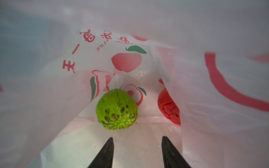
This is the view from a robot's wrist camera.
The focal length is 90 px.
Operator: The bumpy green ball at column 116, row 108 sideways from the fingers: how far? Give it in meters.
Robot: left 0.032
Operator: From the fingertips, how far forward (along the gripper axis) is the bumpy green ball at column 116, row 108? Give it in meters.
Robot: 0.065
